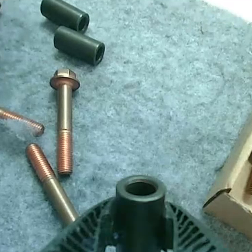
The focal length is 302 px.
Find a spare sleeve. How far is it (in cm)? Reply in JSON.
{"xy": [78, 45], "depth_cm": 22.3}
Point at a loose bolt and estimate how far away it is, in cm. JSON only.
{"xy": [65, 121], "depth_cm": 20.4}
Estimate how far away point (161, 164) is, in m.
0.209
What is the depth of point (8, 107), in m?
0.214
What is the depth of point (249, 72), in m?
0.246
